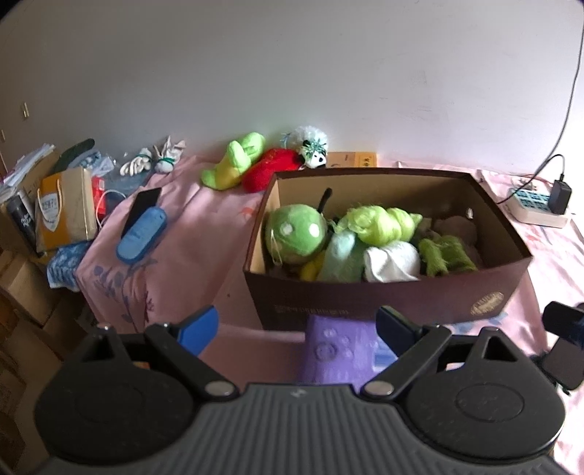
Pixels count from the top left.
(1) What is the distance between the camera and the purple pack? Measure in centimeters.
Solution: 23.0
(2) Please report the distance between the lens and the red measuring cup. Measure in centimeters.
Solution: not visible
